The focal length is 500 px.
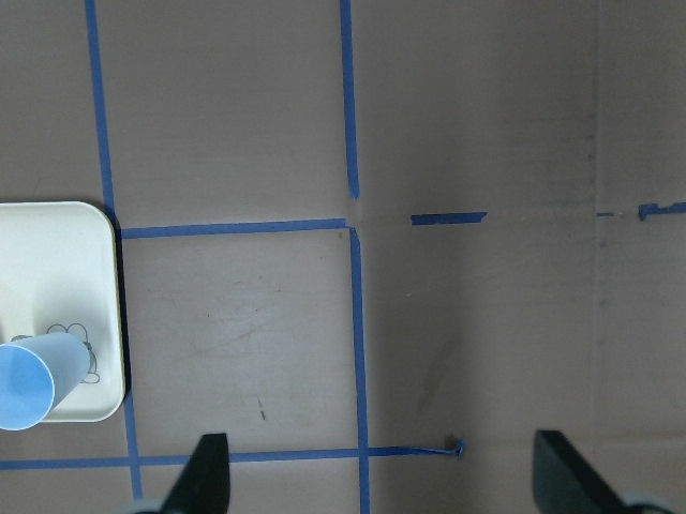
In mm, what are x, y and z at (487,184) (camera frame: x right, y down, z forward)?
(137, -70, 485)

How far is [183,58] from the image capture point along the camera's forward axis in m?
0.472

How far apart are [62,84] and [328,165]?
0.267 metres

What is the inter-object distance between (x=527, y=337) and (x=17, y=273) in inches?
20.35

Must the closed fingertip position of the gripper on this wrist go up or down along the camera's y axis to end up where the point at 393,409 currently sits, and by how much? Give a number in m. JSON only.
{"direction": "down", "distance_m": 0.100}

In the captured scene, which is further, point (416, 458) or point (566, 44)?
point (416, 458)

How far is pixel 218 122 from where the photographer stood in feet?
1.573

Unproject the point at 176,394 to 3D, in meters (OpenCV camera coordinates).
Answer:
(-0.176, 0.143, 0.511)

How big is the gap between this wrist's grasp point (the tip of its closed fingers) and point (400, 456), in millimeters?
391

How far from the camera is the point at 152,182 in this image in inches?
19.14

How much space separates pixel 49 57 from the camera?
47.2cm

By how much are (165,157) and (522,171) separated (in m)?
0.348

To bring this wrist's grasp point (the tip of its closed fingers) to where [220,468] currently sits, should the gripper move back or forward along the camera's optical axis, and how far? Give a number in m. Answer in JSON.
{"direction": "back", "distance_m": 0.027}

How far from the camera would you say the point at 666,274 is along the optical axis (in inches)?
19.50

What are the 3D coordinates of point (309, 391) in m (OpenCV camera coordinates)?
(-0.039, 0.139, 0.510)

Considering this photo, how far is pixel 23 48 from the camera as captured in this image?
0.471 m

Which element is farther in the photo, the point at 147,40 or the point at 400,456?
the point at 400,456

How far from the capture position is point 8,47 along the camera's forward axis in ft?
1.546

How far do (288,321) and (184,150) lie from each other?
0.197 m

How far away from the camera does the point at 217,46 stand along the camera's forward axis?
18.54 inches

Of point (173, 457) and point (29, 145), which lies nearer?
point (29, 145)

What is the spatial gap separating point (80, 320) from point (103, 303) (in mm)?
30

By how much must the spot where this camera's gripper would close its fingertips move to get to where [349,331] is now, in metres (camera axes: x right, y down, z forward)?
(-0.009, 0.018, 0.342)

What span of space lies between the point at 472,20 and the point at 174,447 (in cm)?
52.0

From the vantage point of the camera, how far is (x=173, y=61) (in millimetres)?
473
